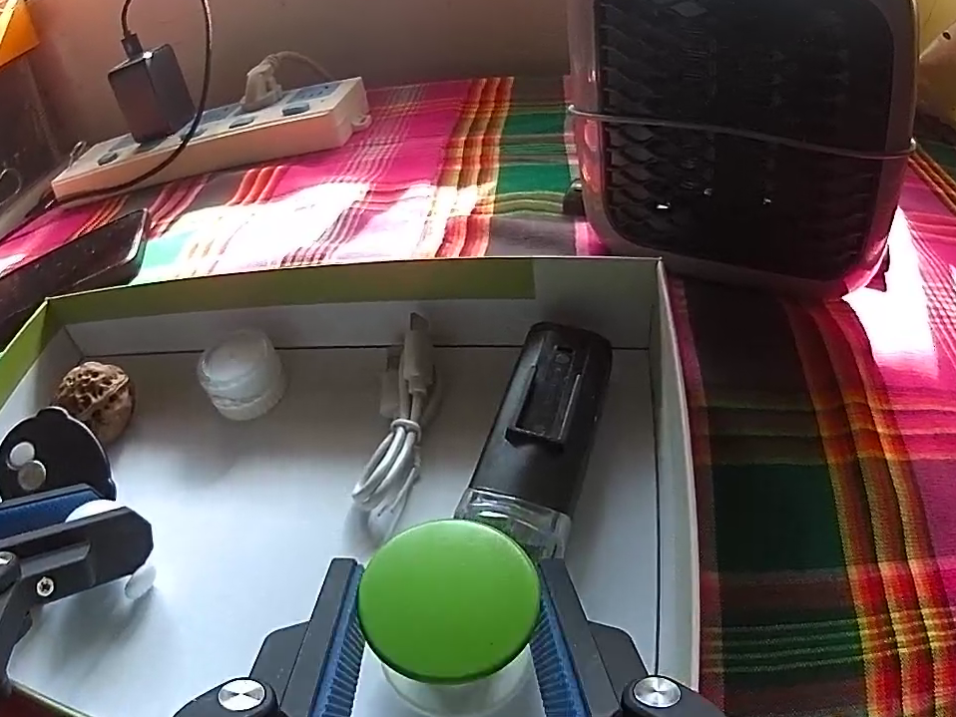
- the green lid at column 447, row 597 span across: 3.2 cm
